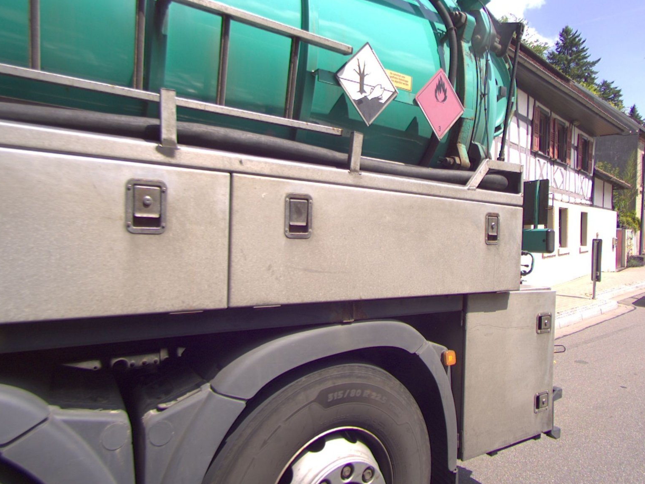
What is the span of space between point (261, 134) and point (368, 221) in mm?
498

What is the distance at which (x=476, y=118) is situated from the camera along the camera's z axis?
88.0 inches

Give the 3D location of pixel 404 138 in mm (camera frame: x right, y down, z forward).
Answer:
(422, -511, 2125)

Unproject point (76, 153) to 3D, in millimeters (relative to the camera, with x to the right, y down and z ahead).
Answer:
(-739, -255, 1249)

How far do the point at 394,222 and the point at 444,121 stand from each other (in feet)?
2.99

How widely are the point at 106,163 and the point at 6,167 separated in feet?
0.79

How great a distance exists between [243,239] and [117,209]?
39cm

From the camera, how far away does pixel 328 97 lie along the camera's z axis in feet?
5.60

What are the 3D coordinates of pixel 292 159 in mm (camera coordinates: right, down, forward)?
(-89, -237, 1235)

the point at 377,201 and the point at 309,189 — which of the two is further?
the point at 377,201

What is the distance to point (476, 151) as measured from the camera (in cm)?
242

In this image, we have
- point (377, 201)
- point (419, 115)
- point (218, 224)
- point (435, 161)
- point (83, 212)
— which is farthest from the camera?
point (435, 161)

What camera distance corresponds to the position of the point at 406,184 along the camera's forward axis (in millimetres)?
1518

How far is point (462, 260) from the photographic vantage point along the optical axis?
5.57 ft

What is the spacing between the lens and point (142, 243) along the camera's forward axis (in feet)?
4.14

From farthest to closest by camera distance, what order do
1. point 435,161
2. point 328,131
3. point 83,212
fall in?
point 435,161 > point 328,131 > point 83,212

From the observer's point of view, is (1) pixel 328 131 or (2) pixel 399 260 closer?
(2) pixel 399 260

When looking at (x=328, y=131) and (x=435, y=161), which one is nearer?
(x=328, y=131)

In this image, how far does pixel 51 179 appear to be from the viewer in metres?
1.15

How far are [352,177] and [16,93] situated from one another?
115 cm

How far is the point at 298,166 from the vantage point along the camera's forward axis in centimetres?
122

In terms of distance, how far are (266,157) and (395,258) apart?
0.60m

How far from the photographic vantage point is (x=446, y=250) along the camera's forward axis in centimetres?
178
